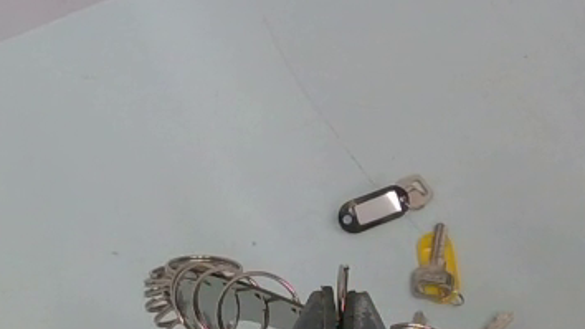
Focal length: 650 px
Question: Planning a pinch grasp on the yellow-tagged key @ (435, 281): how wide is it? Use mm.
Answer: About 26 mm, judging by the image.

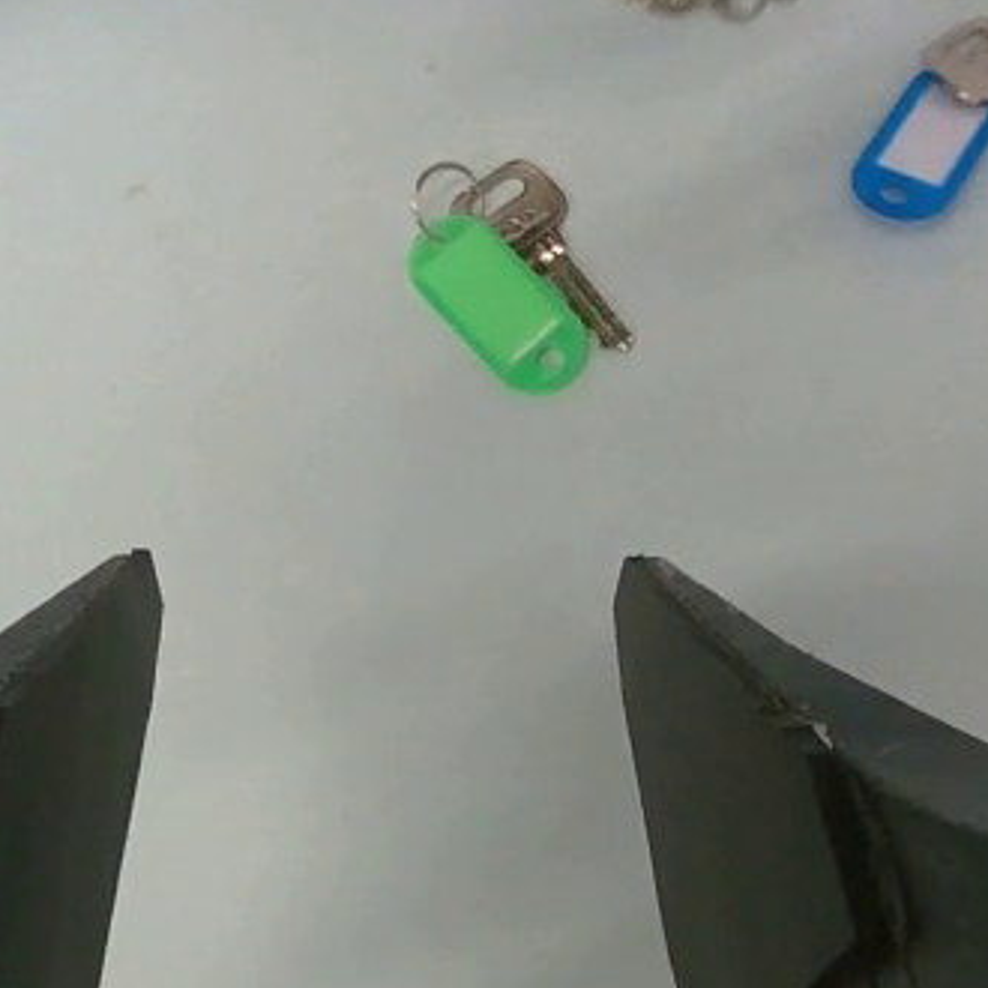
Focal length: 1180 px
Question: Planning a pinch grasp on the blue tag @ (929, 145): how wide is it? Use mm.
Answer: About 21 mm, judging by the image.

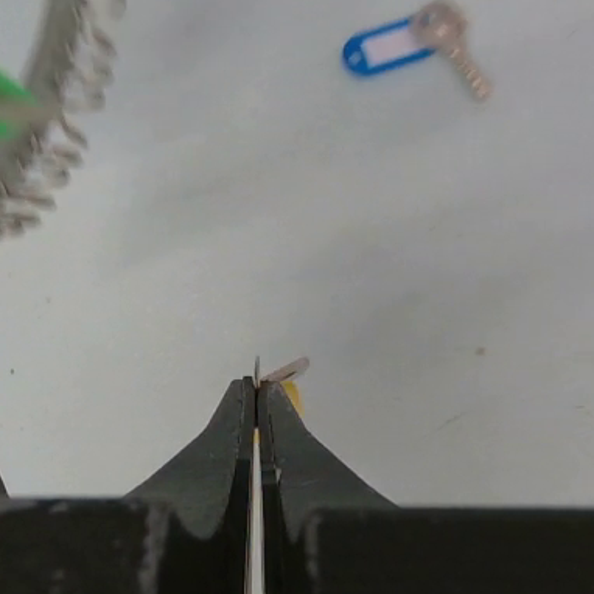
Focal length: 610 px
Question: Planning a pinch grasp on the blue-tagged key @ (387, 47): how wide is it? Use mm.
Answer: About 23 mm, judging by the image.

